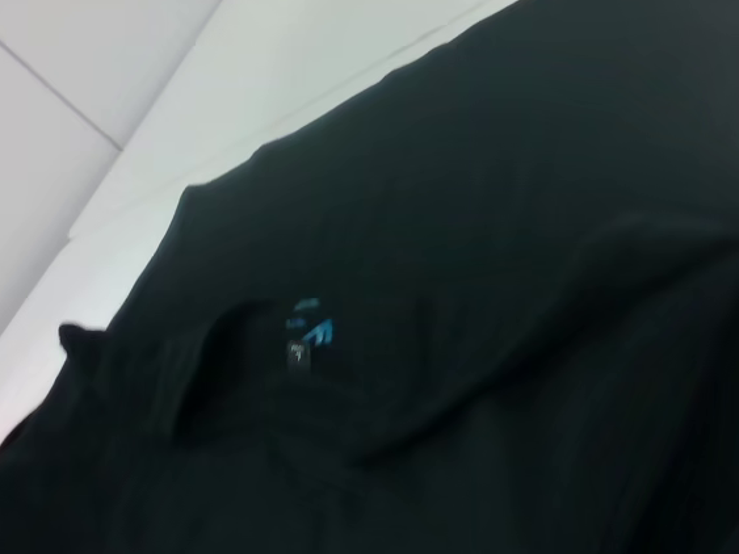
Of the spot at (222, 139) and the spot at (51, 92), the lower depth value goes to the spot at (222, 139).
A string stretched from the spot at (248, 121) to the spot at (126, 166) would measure 32.0 cm.
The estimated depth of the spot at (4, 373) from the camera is 81.9 cm.
